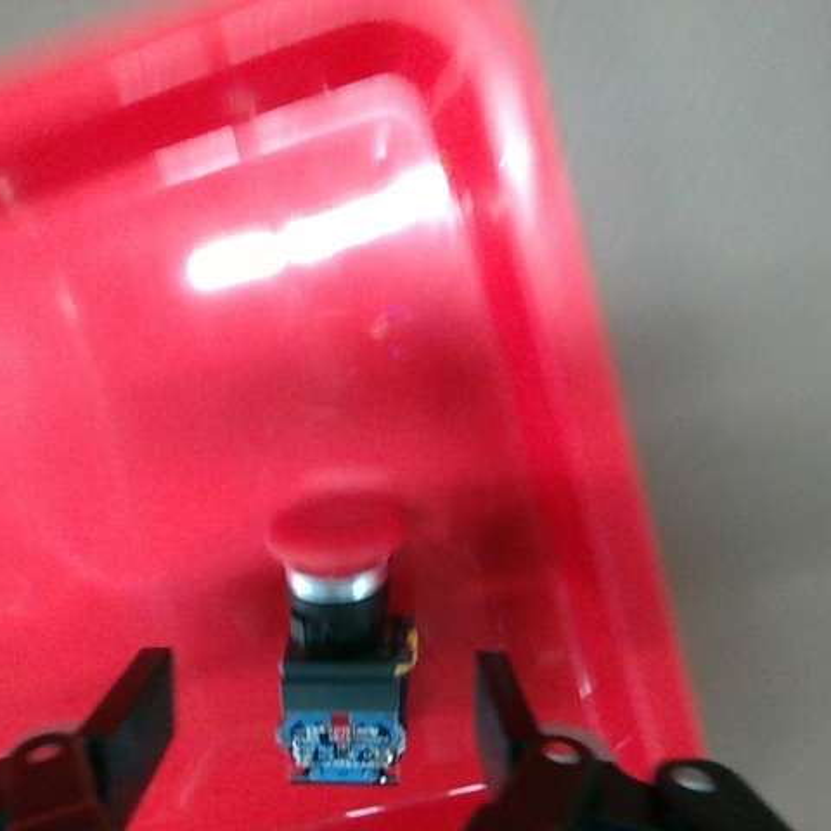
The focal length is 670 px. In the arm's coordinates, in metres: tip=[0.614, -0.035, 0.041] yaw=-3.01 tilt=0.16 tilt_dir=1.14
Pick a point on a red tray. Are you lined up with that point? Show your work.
Red tray: at (234, 260)
Where the gripper would land: (331, 645)
Offset right in the image ≈ -0.028 m
Offset up in the image ≈ 0.101 m
Image right, in the arm's axes = (cos(yaw), sin(yaw)) = (cos(-3.01), sin(-3.01)) = (-0.991, -0.131)
Image up, in the arm's axes = (-sin(yaw), cos(yaw)) = (0.131, -0.991)
Move = offset right * image right + offset up * image up = -0.028 * (-0.991, -0.131) + 0.101 * (0.131, -0.991) = (0.041, -0.096) m
Target = tip + move = (0.614, -0.035) + (0.041, -0.096) = (0.655, -0.131) m
Distance to move = sqrt(0.041^2 + (-0.096)^2) = 0.104 m
Lined up (within 0.02 m)? 0.104 >= 0.02, so no
